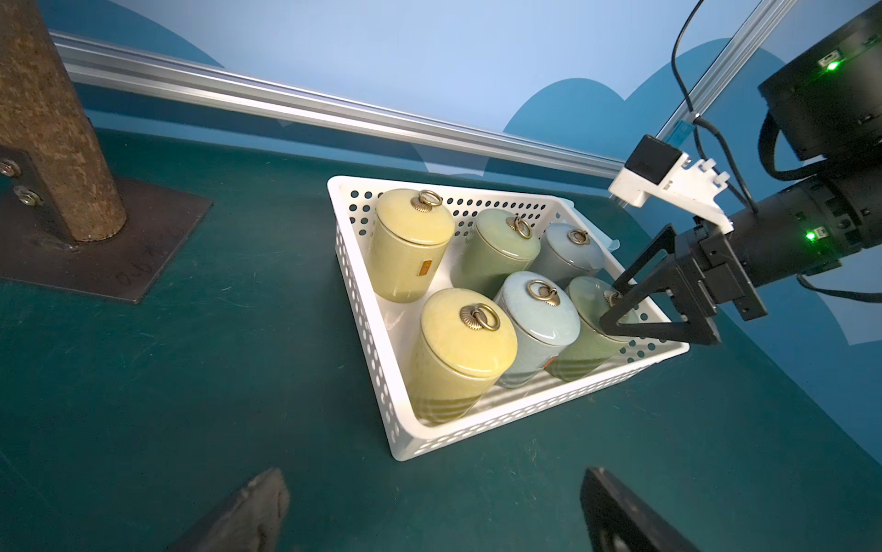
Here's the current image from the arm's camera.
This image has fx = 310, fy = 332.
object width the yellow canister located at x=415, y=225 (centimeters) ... 7
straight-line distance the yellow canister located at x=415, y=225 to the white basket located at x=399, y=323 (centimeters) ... 9
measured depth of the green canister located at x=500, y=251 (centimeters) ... 32
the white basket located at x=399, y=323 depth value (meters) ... 0.32
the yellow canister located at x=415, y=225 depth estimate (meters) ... 0.28
